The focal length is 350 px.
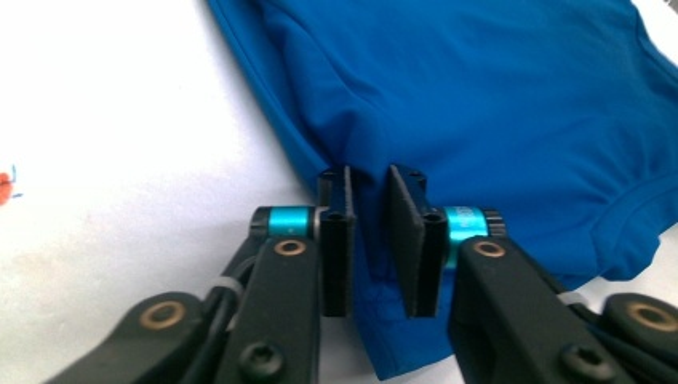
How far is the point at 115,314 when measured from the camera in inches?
3.25

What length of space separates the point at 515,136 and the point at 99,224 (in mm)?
168

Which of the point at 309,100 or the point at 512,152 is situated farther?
the point at 512,152

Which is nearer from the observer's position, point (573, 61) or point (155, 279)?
point (155, 279)

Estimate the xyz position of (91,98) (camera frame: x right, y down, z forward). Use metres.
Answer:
(-0.075, -0.029, 0.105)

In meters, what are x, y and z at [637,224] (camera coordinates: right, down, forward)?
(0.145, 0.016, 0.167)

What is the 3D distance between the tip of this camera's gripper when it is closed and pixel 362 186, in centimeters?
1.0

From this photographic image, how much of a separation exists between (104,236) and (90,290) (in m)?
0.014

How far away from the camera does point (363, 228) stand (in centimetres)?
10.1

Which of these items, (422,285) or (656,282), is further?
(656,282)

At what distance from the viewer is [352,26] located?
144 mm

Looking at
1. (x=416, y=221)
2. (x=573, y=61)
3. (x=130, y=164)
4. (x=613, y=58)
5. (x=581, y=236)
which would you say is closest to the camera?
(x=416, y=221)

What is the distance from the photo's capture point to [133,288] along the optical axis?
86mm

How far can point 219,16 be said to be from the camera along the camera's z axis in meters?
0.132

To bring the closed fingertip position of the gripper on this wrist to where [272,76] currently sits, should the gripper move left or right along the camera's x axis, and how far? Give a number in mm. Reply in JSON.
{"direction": "left", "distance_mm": 32}

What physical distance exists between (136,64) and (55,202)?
0.173ft

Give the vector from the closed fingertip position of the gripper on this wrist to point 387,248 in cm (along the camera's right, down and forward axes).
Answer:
(0.4, 1.4, -1.3)

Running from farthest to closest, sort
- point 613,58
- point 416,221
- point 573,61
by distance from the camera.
point 613,58, point 573,61, point 416,221

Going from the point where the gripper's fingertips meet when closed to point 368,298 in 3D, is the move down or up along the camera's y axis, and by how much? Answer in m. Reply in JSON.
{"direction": "down", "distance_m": 0.027}

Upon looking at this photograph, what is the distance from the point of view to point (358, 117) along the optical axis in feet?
0.343

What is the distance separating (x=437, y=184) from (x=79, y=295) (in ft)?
0.357

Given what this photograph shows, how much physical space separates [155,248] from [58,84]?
0.060 meters

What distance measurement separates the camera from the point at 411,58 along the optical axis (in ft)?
0.509

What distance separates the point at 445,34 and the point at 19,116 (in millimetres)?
172

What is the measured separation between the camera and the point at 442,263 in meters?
0.078

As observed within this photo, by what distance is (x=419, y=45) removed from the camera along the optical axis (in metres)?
0.162

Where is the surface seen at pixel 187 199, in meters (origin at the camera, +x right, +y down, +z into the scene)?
(-0.044, 0.002, 0.101)
